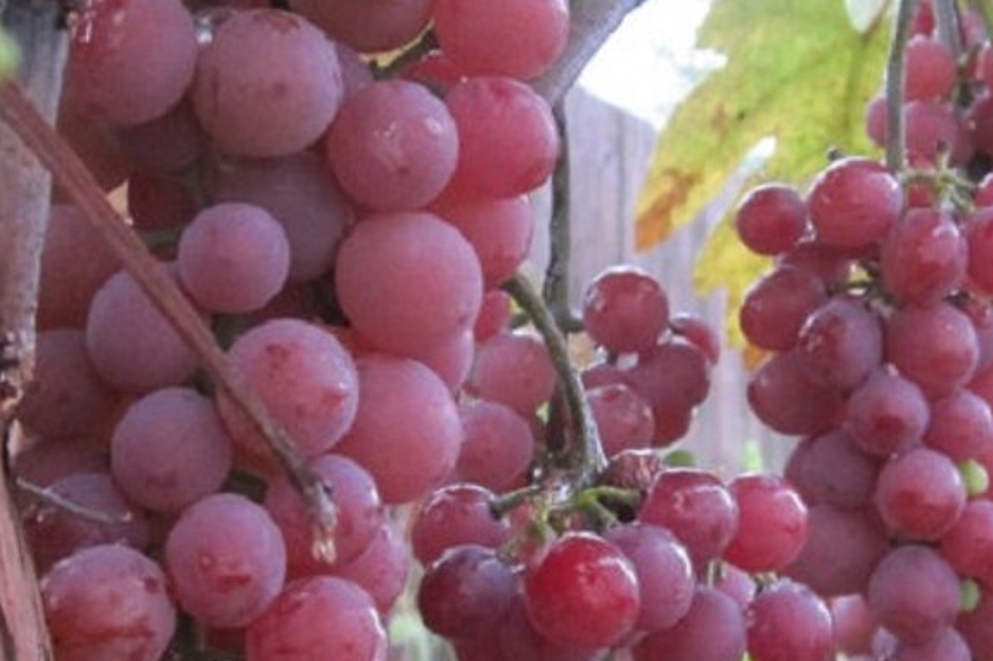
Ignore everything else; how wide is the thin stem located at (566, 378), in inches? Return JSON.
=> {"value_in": 0.1}
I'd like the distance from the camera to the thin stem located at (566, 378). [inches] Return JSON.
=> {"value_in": 16.2}
